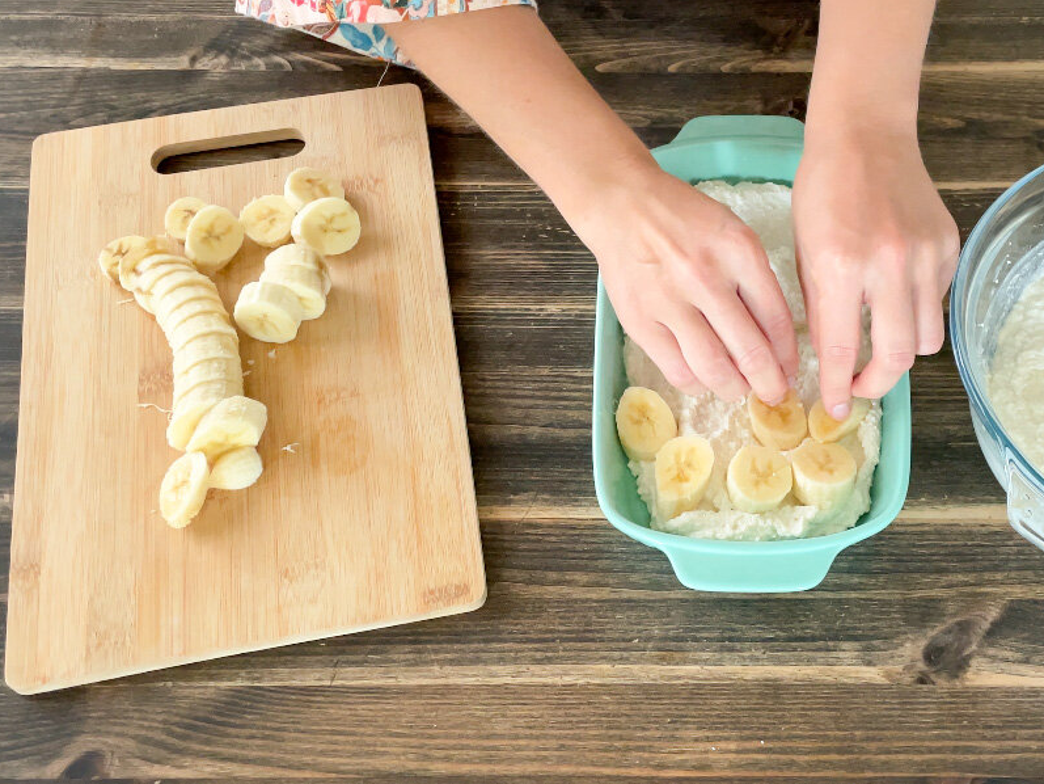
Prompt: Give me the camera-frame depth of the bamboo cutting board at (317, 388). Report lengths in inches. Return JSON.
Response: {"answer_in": 27.5}

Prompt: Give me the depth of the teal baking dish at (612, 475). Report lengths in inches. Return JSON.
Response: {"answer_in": 24.8}

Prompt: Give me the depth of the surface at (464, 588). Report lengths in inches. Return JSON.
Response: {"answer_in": 25.6}

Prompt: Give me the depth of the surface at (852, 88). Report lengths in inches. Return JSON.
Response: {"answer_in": 25.0}

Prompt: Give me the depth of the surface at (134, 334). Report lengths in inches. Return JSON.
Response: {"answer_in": 28.1}

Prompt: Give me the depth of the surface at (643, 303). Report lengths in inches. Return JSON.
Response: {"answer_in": 23.6}

